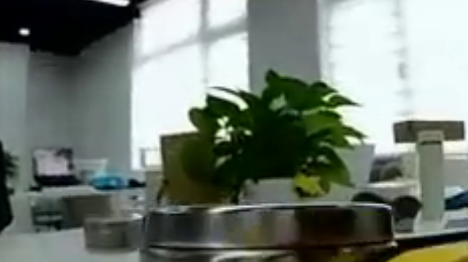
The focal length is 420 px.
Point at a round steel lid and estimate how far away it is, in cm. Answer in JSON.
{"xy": [317, 222], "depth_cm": 7.2}
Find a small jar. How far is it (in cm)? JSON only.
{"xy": [111, 240], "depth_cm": 29.9}
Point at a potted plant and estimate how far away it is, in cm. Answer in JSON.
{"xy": [273, 142], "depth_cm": 89.2}
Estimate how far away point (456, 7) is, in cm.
220.2
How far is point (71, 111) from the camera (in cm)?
503.6
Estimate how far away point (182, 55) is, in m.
3.76
